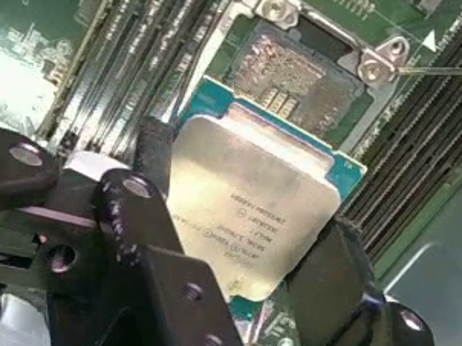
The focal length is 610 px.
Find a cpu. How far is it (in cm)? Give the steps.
Location: (260, 193)
Endpoints: (173, 143), (310, 249)
Size in the image = √((310 − 173)² + (249 − 143)²) = 173 px
Actual size ≈ 4.3 cm
Depth = focal length × actual size ÷ size in the image = 610 × 4.3 ÷ 173 = 15.2 cm
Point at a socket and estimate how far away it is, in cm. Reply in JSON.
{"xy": [299, 84], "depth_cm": 24.7}
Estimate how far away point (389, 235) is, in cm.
28.1
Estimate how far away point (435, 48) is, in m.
0.24
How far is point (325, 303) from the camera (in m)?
0.14
